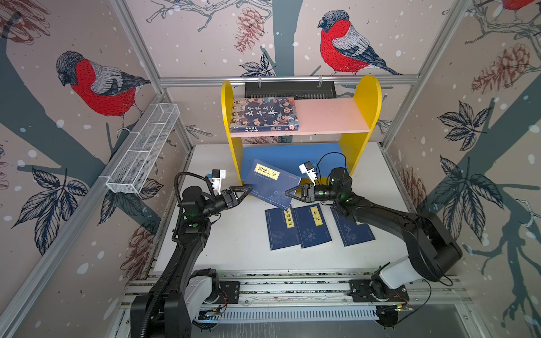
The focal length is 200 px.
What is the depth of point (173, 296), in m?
0.406
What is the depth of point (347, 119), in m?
0.760
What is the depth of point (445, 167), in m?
0.804
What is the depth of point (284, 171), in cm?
75.9
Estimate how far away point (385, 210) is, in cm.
55.8
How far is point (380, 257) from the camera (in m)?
0.832
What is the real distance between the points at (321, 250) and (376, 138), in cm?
74.1
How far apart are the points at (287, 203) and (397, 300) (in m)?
0.512
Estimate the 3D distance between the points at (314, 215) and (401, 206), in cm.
43.5
